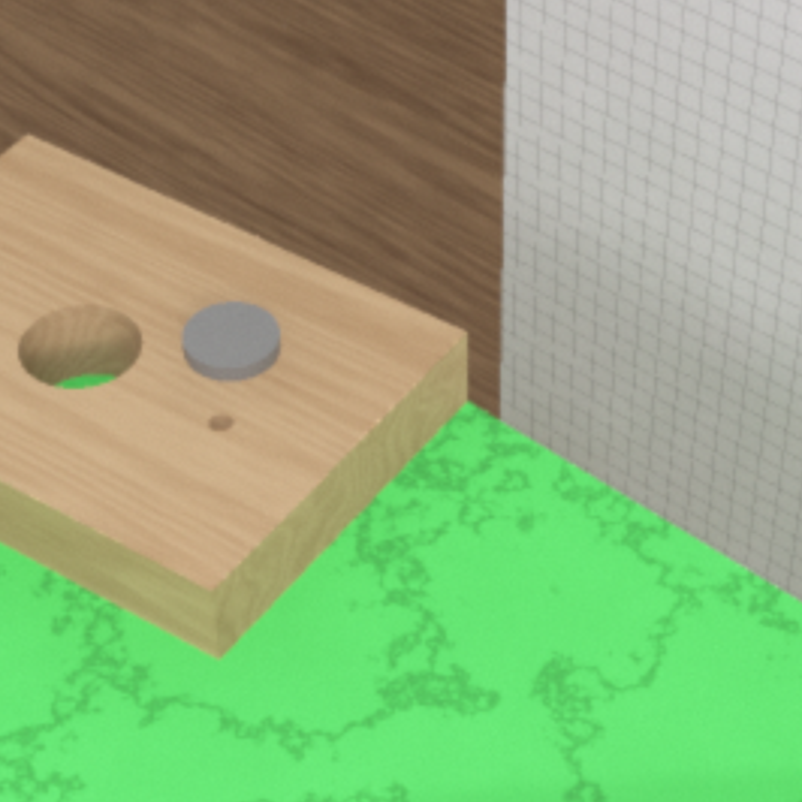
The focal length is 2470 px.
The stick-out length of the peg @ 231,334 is 7 mm.
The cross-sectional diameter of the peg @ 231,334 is 37 mm.
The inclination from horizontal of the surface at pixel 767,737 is 0°.
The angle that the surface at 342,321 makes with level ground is 0°.
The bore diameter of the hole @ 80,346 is 46 mm.
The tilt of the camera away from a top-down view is 46°.
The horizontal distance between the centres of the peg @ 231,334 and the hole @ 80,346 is 57 mm.
